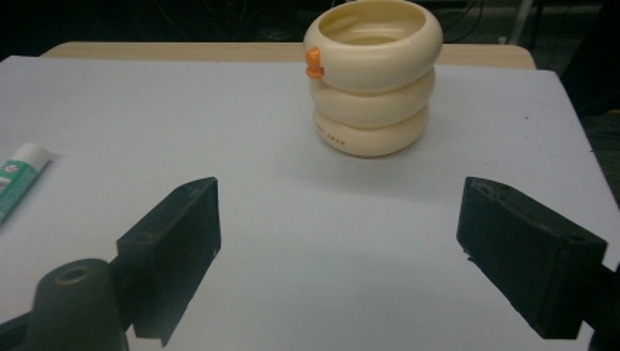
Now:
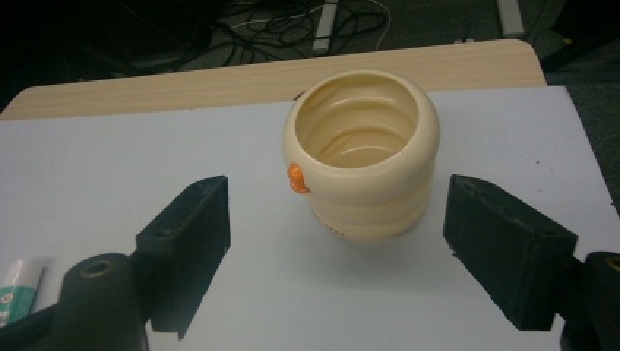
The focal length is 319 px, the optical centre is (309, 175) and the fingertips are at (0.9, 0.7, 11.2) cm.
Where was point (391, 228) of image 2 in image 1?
[390, 139]
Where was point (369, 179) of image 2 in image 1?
[377, 55]
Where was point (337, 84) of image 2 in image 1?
[357, 13]
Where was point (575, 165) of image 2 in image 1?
[560, 123]
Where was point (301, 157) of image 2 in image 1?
[321, 40]
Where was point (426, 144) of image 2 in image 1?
[429, 38]
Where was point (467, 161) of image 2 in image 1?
[462, 112]
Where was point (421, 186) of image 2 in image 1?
[422, 84]
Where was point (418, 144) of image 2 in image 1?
[422, 36]
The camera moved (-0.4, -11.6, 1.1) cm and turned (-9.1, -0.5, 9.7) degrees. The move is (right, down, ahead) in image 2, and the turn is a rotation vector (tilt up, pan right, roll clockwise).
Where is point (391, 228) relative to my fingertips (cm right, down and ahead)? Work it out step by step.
Same point in image 1: (390, 139)
Lens distortion: small
Corrected for the turn = (390, 139) rotated by (9.1, 0.5, -9.7) degrees = (384, 72)
Disparity in y = 72 - 228 = -156 px
Pixels from centre = 72 - 175 = -103 px
Depth = (focal length * move down - pixels from centre * move ahead) / disparity = (319 * (-11.6) - (-103) * 1.1) / (-156) = (-3700.4 - (-113.3)) / (-156) = -3587.1 / (-156) = 23.0 cm
Right of the camera = (x - centre x) * depth / focal length = (391 - 309) * 23.0 / 319 = 5.9 cm
Down from the camera = (y - centre y) * depth / focal length = (228 - 175) * 23.0 / 319 = 3.8 cm
From the fingertips = (right, down, depth) - fingertips = (5.9, 3.8, 23.0) - (0.9, 0.7, 11.2) = (5.0, 3.1, 11.8) cm
Is that point where the fingertips would close? no
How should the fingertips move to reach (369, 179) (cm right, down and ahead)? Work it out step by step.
Same point in image 1: (377, 55)
Lens distortion: small
Corrected for the turn = (377, 55) rotated by (9.1, 0.5, -9.7) degrees = (358, -18)
Disparity in y = -18 - 179 = -197 px
Pixels from centre = -18 - 175 = -193 px
Depth = (focal length * move down - pixels from centre * move ahead) / disparity = (319 * (-11.6) - (-193) * 1.1) / (-197) = (-3700.4 - (-212.3)) / (-197) = -3488.1 / (-197) = 17.7 cm
Right of the camera = (x - centre x) * depth / focal length = (369 - 309) * 17.7 / 319 = 3.3 cm
Down from the camera = (y - centre y) * depth / focal length = (179 - 175) * 17.7 / 319 = 0.2 cm
From the fingertips = (right, down, depth) - fingertips = (3.3, 0.2, 17.7) - (0.9, 0.7, 11.2) = (2.4, -0.5, 6.5) cm
Is that point where the fingertips would close? no
